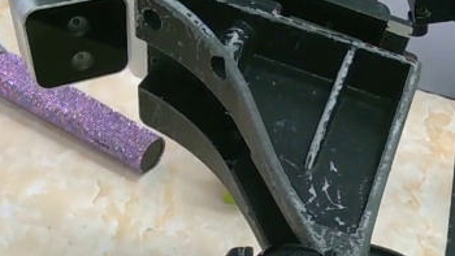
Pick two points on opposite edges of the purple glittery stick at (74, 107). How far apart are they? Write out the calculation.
Actual size ≈ 3.8 cm
Edges: (63, 129), (83, 93)
Apparent size = √((83 − 63)² + (129 − 93)²) = 41 px
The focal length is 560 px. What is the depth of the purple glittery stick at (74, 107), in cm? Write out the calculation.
Distance = focal length × actual size / apparent size = 560 × 3.8 / 41 = 51.9 cm
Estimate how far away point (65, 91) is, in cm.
51.6
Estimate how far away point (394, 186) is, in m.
0.549
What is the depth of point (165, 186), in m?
0.505
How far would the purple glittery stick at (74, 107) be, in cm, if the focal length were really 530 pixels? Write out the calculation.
Distance = focal length × actual size / apparent size = 530 × 3.8 / 41 = 49.1 cm
